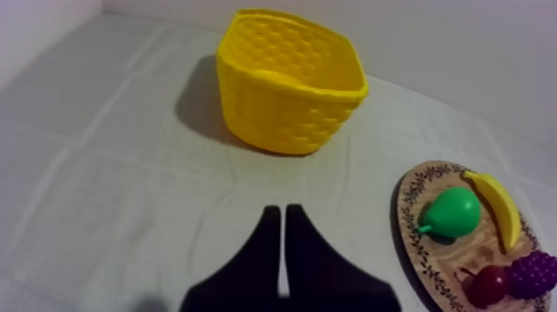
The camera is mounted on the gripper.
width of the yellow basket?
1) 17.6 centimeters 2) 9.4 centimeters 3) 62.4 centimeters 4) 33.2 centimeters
1) 17.6 centimeters

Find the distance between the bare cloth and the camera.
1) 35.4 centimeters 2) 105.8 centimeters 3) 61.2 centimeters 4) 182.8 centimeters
1) 35.4 centimeters

